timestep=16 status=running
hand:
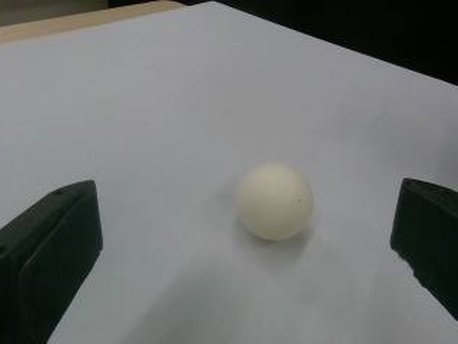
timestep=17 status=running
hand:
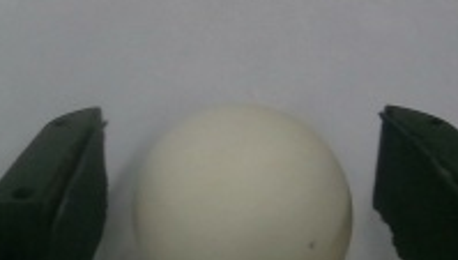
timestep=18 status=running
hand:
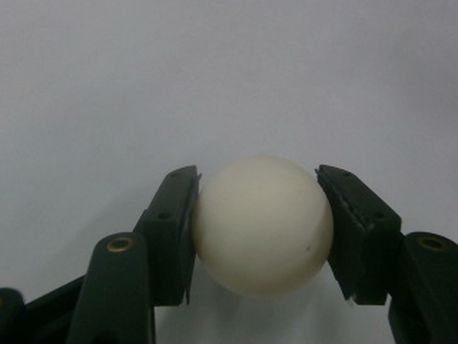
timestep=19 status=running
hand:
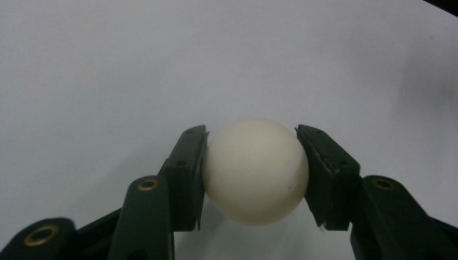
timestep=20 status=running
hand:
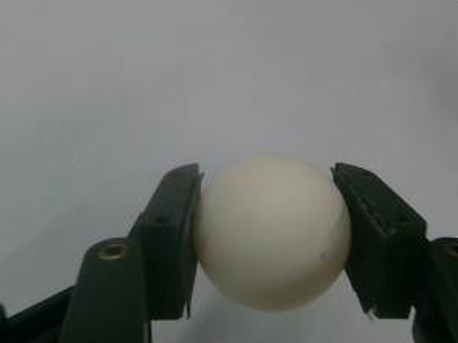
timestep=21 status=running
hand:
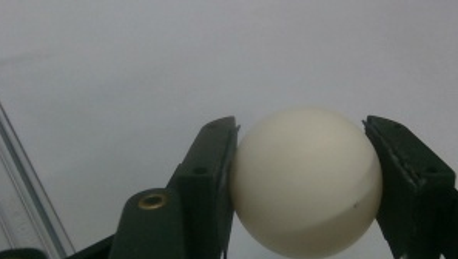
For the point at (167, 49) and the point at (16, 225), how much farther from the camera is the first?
8.0 cm.
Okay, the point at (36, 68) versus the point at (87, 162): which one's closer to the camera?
The point at (87, 162).
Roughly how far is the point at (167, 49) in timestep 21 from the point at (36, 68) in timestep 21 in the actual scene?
8.0 cm.
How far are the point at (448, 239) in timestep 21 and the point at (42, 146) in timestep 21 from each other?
19.0 cm.
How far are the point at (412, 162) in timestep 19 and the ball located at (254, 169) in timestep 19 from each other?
15.9 cm.
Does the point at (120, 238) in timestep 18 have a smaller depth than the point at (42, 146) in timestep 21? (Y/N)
Y.
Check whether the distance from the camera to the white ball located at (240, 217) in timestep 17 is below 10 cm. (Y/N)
Y.
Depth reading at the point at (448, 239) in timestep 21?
6.6 cm.
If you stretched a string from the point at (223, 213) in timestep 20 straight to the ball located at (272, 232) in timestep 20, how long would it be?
1.1 cm.
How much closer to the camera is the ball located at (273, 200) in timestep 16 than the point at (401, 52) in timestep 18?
6.2 cm.
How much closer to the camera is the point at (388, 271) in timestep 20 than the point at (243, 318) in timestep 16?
7.5 cm.
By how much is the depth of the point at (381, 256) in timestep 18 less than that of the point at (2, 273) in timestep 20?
6.8 cm.
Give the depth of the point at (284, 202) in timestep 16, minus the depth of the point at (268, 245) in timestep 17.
6.8 cm.
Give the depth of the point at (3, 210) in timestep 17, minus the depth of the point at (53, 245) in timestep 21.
-9.8 cm.
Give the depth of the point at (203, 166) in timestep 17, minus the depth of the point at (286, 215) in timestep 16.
-6.6 cm.
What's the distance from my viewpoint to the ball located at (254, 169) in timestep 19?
6.5 cm.
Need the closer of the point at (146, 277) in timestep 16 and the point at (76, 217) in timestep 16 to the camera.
The point at (76, 217) in timestep 16.
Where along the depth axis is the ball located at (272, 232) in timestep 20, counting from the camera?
6.7 cm.
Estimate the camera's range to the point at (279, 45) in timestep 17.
14.8 cm.
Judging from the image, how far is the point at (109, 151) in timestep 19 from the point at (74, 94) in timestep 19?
4.7 cm.
